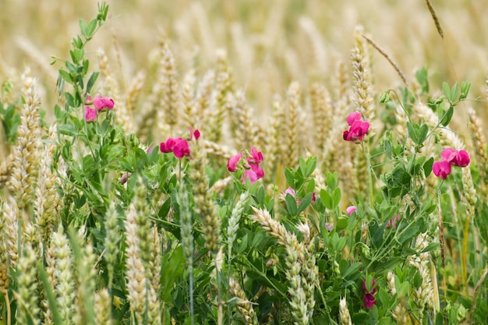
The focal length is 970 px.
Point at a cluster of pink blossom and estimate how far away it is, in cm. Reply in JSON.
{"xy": [178, 144], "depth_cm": 62.2}
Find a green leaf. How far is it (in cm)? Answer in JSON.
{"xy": [171, 272], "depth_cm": 60.4}
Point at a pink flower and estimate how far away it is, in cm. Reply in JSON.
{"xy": [455, 157], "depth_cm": 63.0}
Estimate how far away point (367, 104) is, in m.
0.68
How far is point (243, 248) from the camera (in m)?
0.60
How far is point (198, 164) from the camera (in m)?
0.55
